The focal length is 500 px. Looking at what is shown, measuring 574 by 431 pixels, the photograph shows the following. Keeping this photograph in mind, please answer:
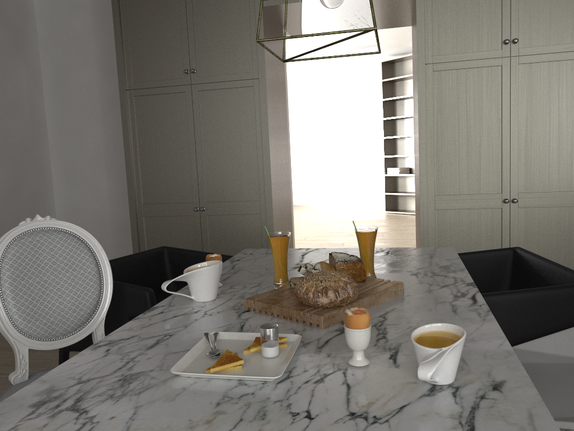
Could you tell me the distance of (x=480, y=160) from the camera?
300cm

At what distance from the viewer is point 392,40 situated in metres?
6.75

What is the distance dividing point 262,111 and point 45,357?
1898 millimetres

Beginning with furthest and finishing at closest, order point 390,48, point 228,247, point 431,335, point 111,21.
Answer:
1. point 390,48
2. point 111,21
3. point 228,247
4. point 431,335

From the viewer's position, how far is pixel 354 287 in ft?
3.86

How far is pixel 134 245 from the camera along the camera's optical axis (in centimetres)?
355

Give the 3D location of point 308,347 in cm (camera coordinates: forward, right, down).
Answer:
(101, 4, 27)

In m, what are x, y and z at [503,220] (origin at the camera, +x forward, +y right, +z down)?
(3.01, 1.31, 0.03)

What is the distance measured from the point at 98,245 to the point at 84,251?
0.17 ft

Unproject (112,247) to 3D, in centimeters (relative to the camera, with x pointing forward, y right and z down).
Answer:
(420, -147, 27)

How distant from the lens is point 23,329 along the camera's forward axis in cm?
142

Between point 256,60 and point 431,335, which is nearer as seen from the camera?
point 431,335

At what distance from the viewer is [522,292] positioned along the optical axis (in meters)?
1.36

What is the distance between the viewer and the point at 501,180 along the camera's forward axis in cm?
299

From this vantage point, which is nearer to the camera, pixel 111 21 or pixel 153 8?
pixel 153 8

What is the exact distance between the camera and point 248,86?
325 centimetres

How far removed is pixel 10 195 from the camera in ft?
12.4

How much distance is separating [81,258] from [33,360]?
1.34 meters

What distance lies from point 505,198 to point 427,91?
80 cm

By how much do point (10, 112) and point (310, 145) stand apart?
6.47 meters

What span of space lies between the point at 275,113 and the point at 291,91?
22.2 ft

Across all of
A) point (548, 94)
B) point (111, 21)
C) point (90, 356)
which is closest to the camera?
point (90, 356)

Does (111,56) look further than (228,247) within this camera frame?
Yes
